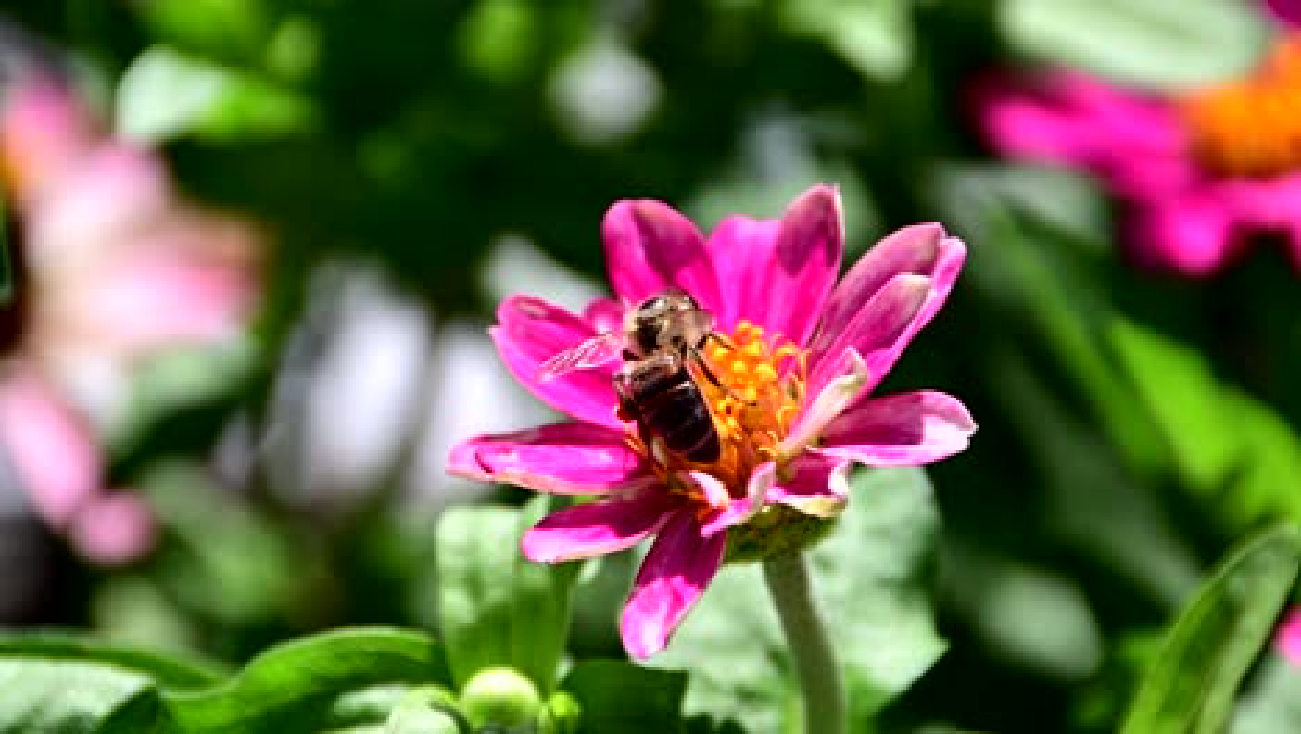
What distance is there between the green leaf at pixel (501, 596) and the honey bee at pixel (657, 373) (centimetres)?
2.0
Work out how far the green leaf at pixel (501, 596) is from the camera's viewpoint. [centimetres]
27.2
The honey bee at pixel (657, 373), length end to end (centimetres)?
1.2
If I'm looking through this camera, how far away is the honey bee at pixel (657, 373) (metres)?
0.271
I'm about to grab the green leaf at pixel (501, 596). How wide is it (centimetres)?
1.1
